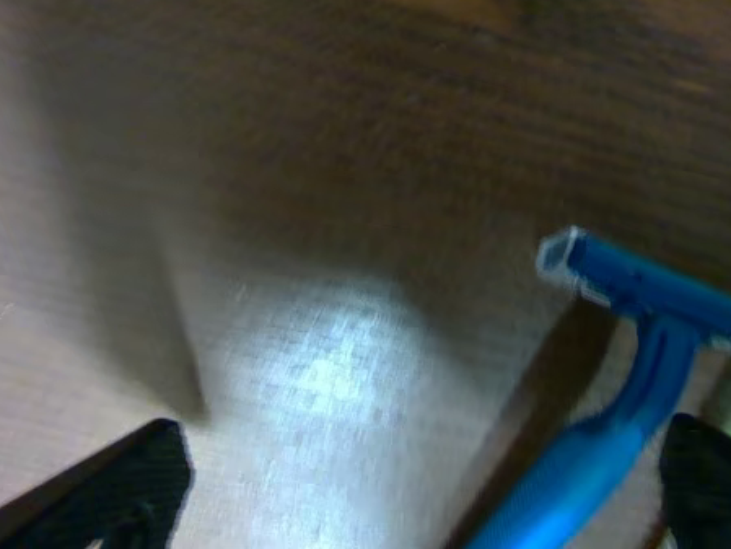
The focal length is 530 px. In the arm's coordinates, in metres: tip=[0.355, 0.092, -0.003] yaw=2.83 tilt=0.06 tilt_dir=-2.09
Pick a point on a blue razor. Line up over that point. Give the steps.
Blue razor: at (687, 315)
Spot straight below the gripper: (405, 417)
Gap right in the picture ≈ 0.044 m
Gap up in the picture ≈ 0.029 m
Picture right, in the arm's axes = (cos(yaw), sin(yaw)) = (cos(2.83), sin(2.83)) = (-0.952, 0.307)
Picture up, in the arm's axes = (-sin(yaw), cos(yaw)) = (-0.307, -0.952)
Move = gap right × picture right + gap up × picture up = 0.044 × (-0.952, 0.307) + 0.029 × (-0.307, -0.952) = (-0.051, -0.014) m
Goal = tip + move = (0.355, 0.092) + (-0.051, -0.014) = (0.304, 0.078) m
Distance to move = √((-0.051)² + (-0.014)²) = 0.053 m
Lined up to begin with (within 0.02 m)? 0.053 ≥ 0.02, so no
